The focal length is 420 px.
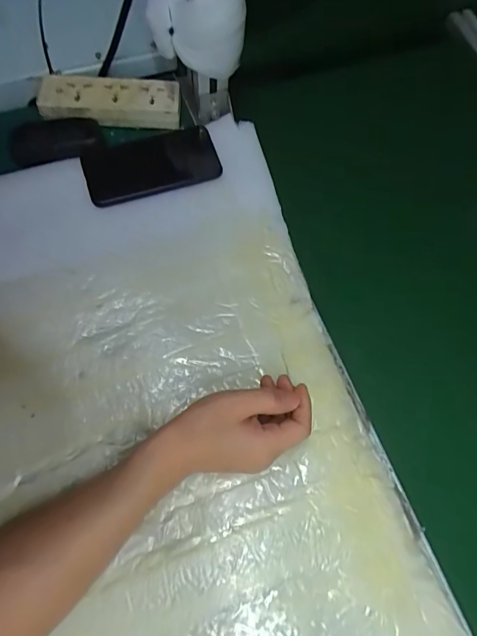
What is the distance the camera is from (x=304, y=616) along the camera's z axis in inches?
14.45

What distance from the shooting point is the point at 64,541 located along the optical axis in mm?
326

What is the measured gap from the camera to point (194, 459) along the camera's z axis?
34.9 centimetres

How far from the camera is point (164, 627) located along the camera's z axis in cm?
35.9

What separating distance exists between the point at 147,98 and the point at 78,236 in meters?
0.207

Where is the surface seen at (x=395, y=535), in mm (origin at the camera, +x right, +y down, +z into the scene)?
(146, 202, 394)

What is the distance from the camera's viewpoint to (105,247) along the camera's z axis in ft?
1.577

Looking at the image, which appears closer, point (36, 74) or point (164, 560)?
point (164, 560)

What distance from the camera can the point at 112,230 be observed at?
486mm

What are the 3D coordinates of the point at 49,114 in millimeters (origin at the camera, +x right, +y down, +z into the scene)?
(-236, -254, 530)

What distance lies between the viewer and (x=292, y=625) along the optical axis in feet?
1.194

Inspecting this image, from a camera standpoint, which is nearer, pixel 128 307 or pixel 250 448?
pixel 250 448

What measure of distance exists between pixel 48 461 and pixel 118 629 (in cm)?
15.7

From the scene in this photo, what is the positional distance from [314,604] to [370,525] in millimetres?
84

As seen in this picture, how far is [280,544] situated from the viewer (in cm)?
38.5

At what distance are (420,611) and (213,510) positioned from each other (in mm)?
200

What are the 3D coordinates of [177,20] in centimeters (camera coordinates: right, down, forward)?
(-6.4, -30.8, 44.0)

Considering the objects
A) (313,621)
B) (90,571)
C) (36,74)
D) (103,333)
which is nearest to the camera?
(90,571)

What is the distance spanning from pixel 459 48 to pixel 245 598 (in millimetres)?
762

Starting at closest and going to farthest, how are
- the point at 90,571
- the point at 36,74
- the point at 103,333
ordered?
the point at 90,571, the point at 103,333, the point at 36,74

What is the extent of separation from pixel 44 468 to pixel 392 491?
0.334m

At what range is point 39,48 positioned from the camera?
0.545m
